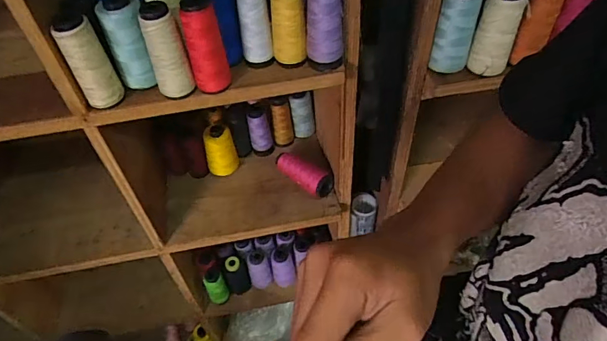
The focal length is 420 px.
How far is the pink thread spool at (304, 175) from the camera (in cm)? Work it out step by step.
Opposite edges: (276, 160), (332, 189)
True size ≈ 12.0 cm
Apparent size = √((332 − 276)² + (189 − 160)²) = 63 px
Distance from the camera = focal length × true size / apparent size = 420 × 12.0 / 63 = 80.0 cm
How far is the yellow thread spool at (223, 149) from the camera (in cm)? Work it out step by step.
Opposite edges: (211, 124), (228, 176)
True size ≈ 10.6 cm
Apparent size = √((228 − 211)² + (176 − 124)²) = 55 px
Distance from the camera = focal length × true size / apparent size = 420 × 10.6 / 55 = 80.9 cm
